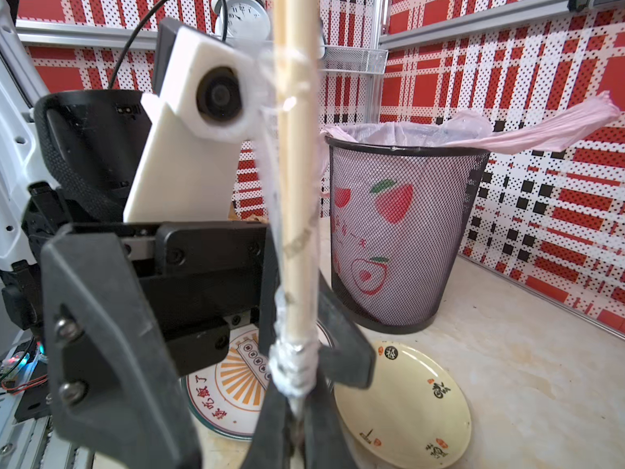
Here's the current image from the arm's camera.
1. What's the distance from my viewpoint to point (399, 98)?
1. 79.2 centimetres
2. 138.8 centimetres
1.
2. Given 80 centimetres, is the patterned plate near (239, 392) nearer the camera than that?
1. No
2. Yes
2.
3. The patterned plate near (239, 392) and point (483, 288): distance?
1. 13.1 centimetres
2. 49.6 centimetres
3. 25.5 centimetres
2.
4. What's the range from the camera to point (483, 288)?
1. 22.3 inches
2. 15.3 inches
1.
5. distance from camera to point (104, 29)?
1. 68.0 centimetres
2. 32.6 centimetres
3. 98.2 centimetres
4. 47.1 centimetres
4.
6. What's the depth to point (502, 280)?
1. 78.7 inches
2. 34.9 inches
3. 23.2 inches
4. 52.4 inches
3.
